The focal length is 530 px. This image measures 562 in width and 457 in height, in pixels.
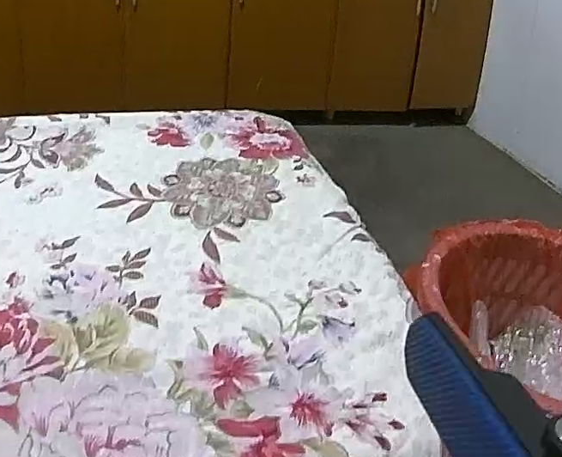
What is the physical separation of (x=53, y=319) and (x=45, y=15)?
1.585m

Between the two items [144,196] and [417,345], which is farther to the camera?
[144,196]

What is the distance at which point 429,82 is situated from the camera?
7.070ft

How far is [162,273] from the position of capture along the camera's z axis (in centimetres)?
41.6

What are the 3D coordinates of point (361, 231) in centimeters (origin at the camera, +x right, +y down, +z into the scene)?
(7.8, 0.4, 50.5)

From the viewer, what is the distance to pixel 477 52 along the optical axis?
2.139 meters

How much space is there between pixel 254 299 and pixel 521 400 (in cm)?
32.3

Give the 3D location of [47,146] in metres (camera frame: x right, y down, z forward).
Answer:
(-0.284, -0.098, 0.593)

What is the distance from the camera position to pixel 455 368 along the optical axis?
3.99 inches

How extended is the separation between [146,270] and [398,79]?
1906 millimetres

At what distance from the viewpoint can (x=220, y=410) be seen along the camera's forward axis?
30.9 cm

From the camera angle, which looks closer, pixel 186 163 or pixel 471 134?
pixel 186 163

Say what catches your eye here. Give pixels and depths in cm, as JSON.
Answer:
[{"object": "floral cloth", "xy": [91, 286], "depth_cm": 39.1}]

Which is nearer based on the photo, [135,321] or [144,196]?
[135,321]

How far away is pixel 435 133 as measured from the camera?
2210mm

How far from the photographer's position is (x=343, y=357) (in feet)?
1.175

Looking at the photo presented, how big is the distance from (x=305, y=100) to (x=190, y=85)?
0.465 m

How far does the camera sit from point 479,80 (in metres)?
2.215
